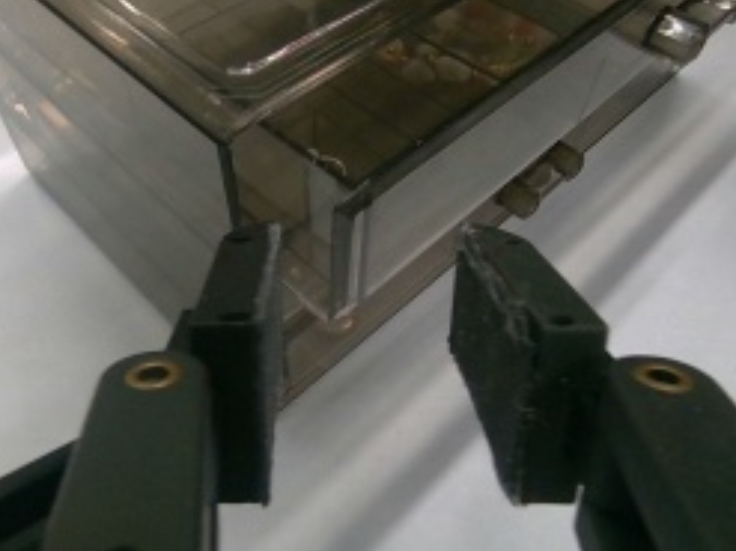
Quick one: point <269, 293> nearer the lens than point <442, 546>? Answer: yes
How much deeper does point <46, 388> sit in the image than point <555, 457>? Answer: 0.096 m
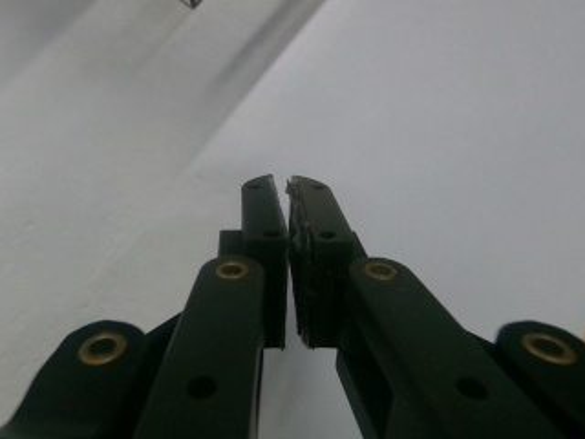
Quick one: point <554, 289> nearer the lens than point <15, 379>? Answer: no
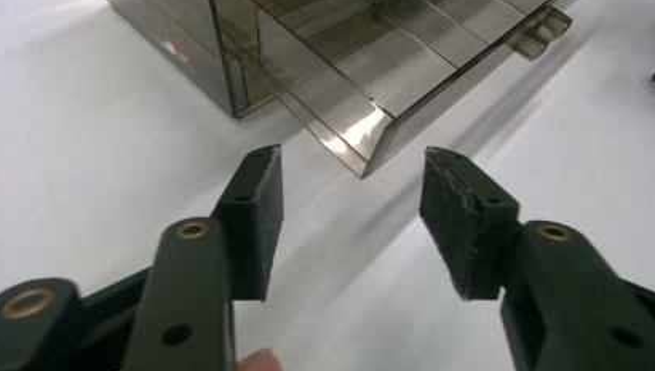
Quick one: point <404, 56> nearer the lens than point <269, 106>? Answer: no
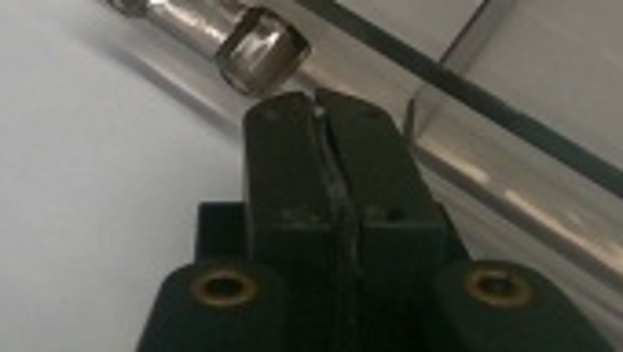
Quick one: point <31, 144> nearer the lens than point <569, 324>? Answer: no
